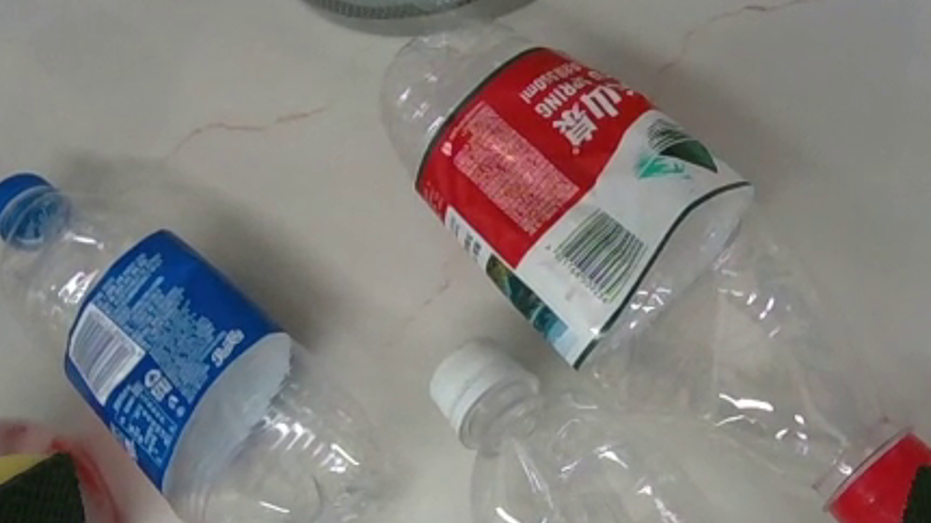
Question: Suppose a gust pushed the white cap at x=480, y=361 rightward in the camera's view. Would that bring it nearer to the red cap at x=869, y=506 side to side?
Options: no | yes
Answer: yes

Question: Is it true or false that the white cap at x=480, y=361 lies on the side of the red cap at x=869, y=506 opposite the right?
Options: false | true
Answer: true

